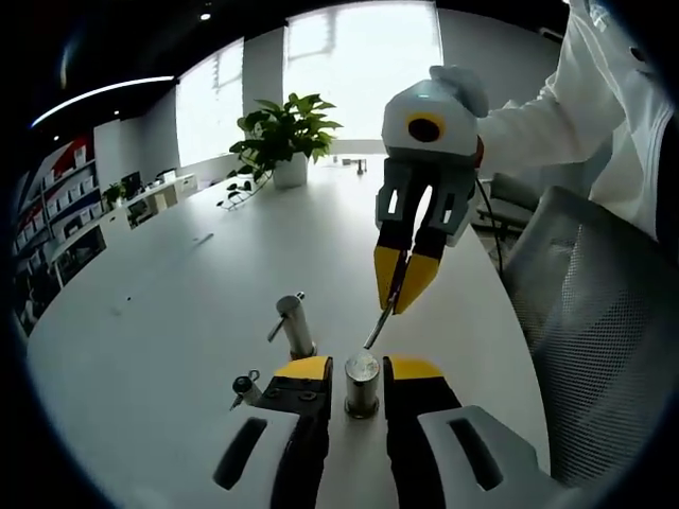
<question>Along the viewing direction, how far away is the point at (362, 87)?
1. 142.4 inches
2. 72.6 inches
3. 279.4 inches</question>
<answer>2.</answer>
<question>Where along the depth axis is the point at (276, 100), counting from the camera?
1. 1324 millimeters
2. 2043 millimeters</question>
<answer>2.</answer>
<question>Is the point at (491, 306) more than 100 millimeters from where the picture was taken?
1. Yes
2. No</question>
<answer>1.</answer>
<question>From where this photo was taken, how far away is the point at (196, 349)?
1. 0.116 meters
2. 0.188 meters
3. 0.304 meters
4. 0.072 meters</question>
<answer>2.</answer>
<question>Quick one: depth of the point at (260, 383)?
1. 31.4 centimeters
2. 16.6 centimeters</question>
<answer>2.</answer>
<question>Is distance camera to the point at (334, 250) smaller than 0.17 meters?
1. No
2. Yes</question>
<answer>1.</answer>
